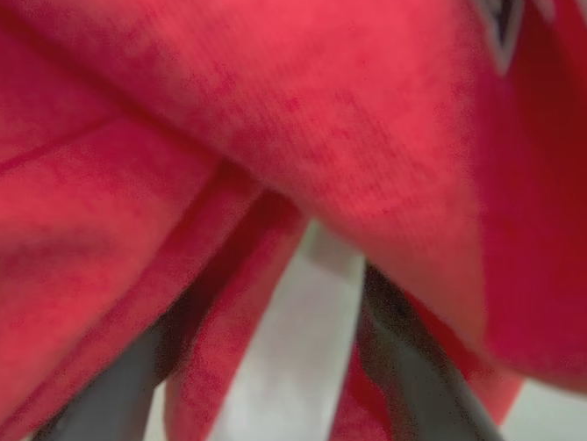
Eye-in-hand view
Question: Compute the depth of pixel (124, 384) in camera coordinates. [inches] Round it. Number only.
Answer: 3

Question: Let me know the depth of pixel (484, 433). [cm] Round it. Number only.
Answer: 6

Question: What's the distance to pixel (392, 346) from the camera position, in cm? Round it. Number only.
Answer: 8

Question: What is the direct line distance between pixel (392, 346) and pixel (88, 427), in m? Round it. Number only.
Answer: 0.05

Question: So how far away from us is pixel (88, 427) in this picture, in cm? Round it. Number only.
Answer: 6

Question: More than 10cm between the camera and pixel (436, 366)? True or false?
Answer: false

